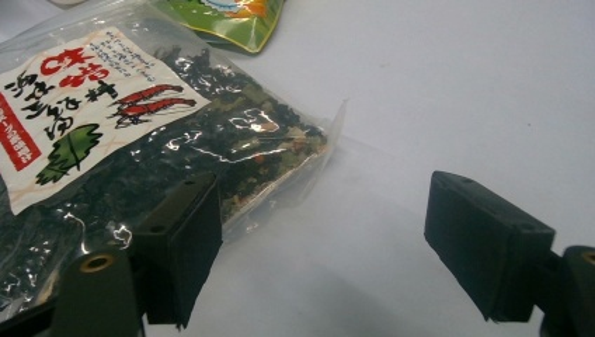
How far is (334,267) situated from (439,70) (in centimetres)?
16.4

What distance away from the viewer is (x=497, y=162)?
0.553 feet

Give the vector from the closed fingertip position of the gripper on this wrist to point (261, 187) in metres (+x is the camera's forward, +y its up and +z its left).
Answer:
(0.037, -0.003, 0.026)

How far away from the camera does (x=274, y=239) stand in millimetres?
148

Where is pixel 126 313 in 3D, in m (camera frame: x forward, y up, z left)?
(0.049, -0.023, 0.027)

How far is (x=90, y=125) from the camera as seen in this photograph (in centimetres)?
15.7

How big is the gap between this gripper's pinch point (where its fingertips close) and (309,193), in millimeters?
51

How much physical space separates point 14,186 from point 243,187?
106 millimetres

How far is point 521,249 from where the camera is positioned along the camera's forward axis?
64 mm

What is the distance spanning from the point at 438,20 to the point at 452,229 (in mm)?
240

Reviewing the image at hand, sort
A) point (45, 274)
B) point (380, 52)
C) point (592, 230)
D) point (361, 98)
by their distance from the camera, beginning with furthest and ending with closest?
point (380, 52) > point (361, 98) > point (592, 230) > point (45, 274)

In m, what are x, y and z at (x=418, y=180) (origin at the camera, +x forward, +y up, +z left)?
(0.164, -0.007, -0.066)

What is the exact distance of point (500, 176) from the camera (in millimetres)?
163

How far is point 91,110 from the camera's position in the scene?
0.164 metres

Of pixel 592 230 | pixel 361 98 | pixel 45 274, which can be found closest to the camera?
pixel 45 274

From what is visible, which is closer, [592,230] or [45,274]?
[45,274]

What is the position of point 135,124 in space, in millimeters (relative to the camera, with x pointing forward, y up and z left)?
(155, 23, 83)

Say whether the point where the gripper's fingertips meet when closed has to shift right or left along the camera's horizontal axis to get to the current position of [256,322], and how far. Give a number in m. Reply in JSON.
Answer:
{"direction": "left", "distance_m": 0.026}

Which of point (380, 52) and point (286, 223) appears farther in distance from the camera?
point (380, 52)

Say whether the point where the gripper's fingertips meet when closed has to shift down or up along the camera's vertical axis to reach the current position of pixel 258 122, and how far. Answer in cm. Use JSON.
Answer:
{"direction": "up", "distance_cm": 3.1}

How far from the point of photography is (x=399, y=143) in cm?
18.0

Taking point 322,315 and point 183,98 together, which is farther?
point 183,98

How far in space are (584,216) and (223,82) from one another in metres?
0.202

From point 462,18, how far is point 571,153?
0.494ft

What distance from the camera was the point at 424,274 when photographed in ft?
0.441

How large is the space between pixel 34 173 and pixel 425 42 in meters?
0.267

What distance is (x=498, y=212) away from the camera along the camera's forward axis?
7.1 centimetres
